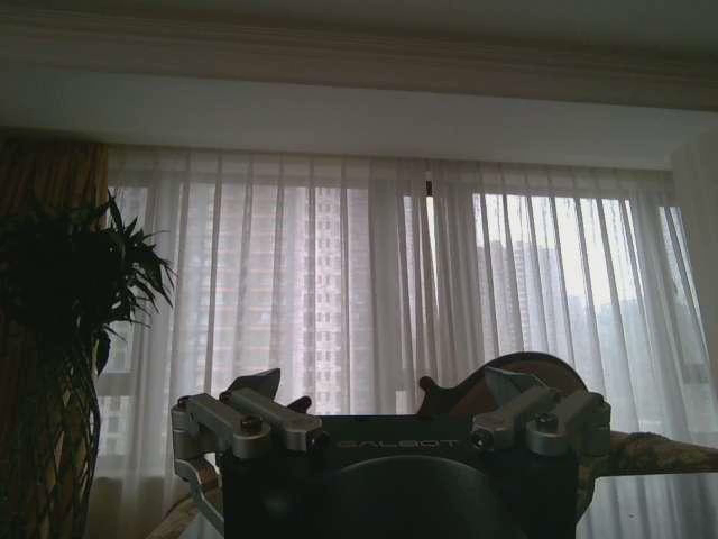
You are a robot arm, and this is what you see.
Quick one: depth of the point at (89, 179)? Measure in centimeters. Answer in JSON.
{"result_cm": 242.5}

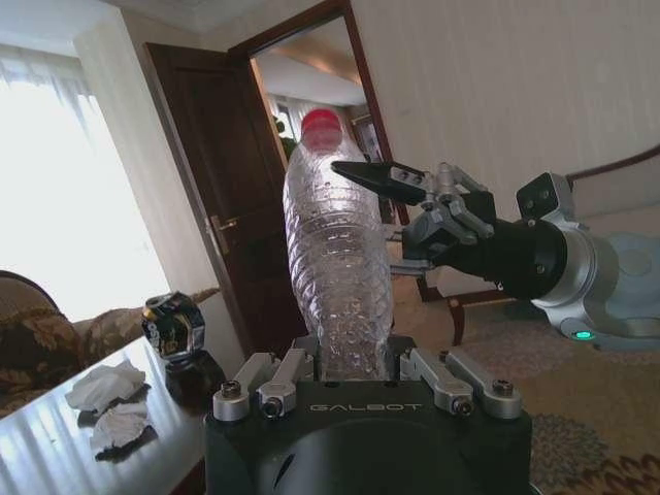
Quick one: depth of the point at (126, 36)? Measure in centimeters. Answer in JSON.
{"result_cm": 221.3}

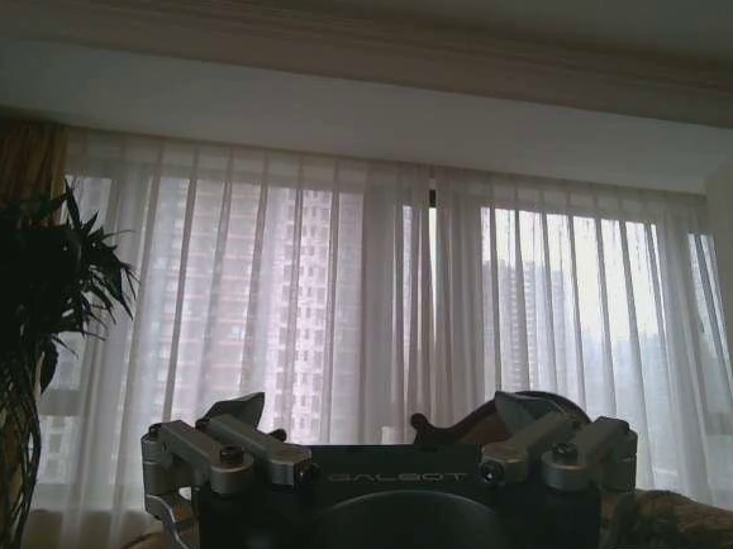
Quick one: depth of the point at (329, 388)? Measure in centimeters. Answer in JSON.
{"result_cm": 248.2}

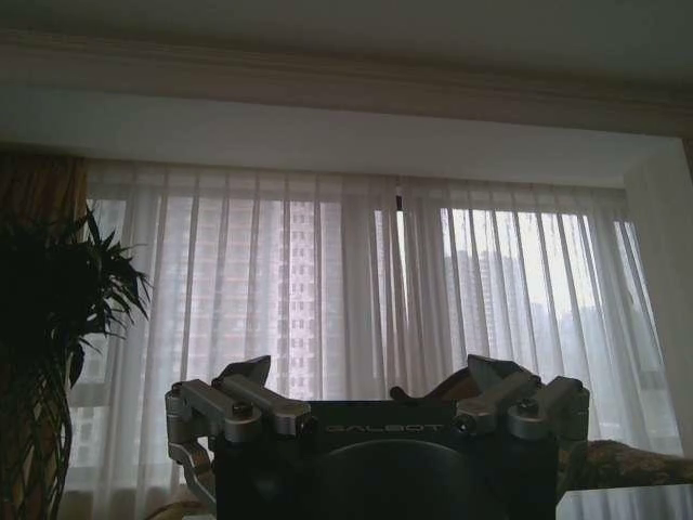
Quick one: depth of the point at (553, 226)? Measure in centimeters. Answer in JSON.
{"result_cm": 303.4}

